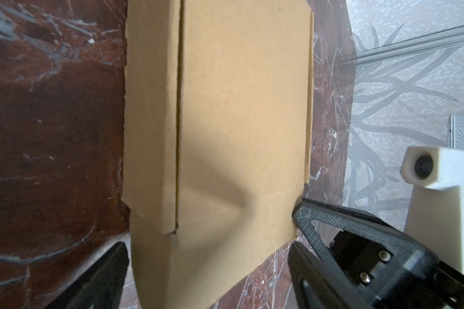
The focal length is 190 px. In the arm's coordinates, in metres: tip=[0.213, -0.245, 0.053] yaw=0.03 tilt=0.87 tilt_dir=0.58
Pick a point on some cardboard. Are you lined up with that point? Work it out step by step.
Cardboard: pixel (219, 73)
Going straight down, the gripper lands at: (205, 253)
Offset right in the image ~ 0.007 m
Offset up in the image ~ 0.086 m
Image right, in the arm's axes = (cos(yaw), sin(yaw)) = (cos(0.03), sin(0.03)) = (1.000, 0.030)
Image up, in the arm's axes = (-sin(yaw), cos(yaw)) = (-0.030, 1.000)
Move = offset right * image right + offset up * image up = 0.007 * (1.000, 0.030) + 0.086 * (-0.030, 1.000) = (0.004, 0.086) m
New position = tip + move = (0.213, -0.245) + (0.004, 0.086) = (0.217, -0.159) m
Distance to move = sqrt(0.004**2 + 0.086**2) = 0.086 m
Lined up (within 0.02 m)? 0.086 >= 0.02, so no
